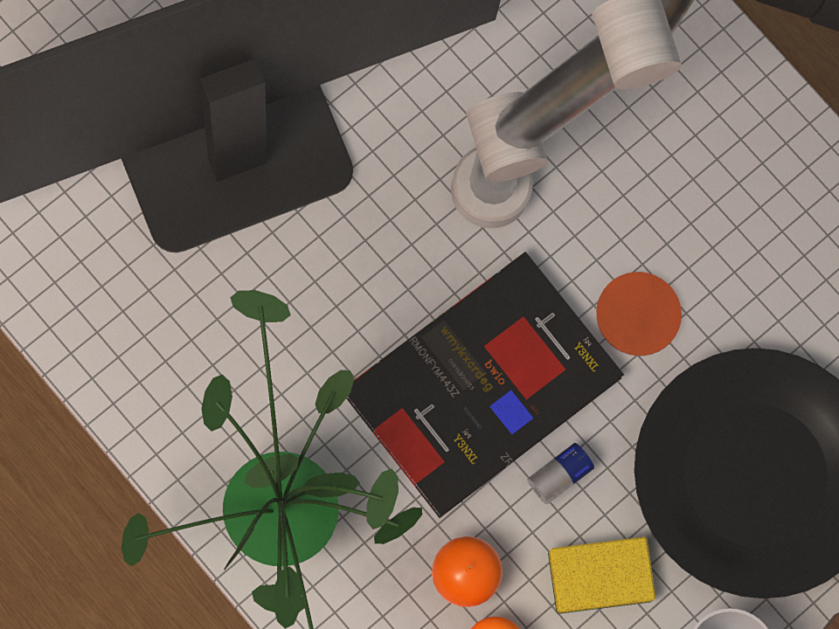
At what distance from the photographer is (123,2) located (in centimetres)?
258.0

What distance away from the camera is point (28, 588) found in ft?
10.55

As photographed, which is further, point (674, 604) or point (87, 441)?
point (87, 441)

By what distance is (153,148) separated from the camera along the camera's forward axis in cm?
253.7

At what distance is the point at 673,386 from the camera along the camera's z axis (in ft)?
8.20

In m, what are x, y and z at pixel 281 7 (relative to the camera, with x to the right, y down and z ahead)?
(-0.122, -0.272, 2.180)

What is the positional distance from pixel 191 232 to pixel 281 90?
0.651 feet

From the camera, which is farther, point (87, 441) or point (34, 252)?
point (87, 441)

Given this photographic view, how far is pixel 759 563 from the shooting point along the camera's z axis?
8.130ft

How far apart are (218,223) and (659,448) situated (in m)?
0.51

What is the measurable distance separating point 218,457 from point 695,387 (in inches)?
19.26

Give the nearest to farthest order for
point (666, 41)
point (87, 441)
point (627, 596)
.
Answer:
point (666, 41) < point (627, 596) < point (87, 441)

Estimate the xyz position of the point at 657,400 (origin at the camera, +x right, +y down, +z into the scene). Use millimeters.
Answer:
(241, 87, 2493)

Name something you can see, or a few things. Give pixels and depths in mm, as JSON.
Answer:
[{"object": "battery", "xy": [560, 473], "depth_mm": 2463}, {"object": "coaster", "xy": [639, 314], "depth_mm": 2533}]

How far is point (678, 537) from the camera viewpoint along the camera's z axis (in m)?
2.47

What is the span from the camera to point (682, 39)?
102.57 inches

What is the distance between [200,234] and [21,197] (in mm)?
189

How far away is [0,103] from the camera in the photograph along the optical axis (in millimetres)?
2130
